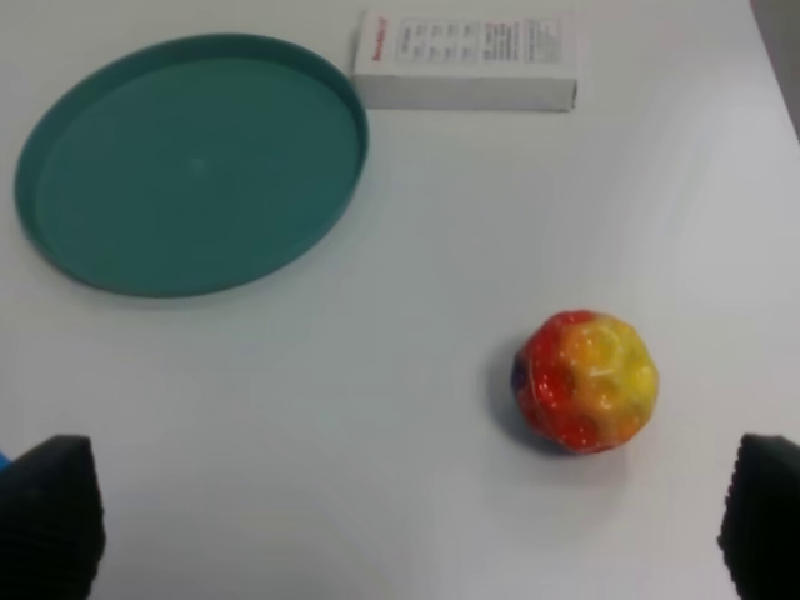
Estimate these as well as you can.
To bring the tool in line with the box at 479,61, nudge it right.
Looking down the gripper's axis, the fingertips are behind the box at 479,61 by 44cm.
